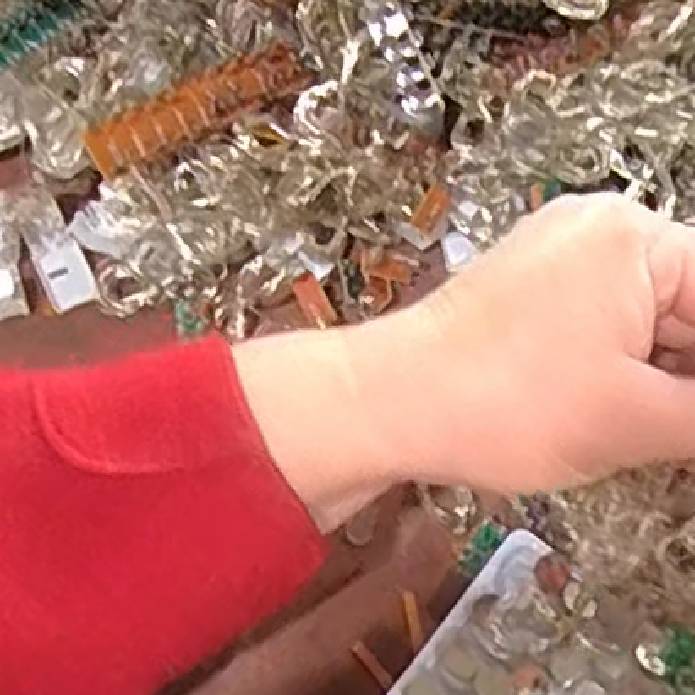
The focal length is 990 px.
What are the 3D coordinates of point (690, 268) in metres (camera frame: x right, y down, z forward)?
(0.085, -0.020, 0.245)

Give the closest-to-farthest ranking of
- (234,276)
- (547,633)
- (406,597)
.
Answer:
(547,633) < (406,597) < (234,276)

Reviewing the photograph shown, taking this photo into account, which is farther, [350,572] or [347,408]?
[350,572]

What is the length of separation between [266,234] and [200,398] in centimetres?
16.8

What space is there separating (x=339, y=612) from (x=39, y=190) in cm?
21.2

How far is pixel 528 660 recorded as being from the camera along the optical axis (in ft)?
1.009

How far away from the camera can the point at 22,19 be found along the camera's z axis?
411mm

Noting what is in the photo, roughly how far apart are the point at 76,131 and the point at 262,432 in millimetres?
212

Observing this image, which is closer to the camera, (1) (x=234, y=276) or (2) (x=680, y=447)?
(2) (x=680, y=447)

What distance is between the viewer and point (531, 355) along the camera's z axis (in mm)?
239

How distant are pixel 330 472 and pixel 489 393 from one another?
43mm

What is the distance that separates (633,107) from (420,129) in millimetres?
105

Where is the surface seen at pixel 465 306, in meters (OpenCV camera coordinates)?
(0.030, -0.010, 0.248)

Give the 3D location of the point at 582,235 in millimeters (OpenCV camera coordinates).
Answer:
(58, -28, 243)

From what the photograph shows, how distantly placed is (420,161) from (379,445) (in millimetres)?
218

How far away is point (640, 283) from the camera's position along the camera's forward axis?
23.7 cm

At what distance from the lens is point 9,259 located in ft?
1.340

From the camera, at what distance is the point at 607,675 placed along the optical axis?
307mm

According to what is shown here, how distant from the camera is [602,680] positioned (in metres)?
0.306

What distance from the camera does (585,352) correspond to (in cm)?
23.6

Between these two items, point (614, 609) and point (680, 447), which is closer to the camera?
point (680, 447)

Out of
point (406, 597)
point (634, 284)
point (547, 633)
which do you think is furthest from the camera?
point (406, 597)

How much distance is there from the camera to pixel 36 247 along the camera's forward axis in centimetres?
41.3
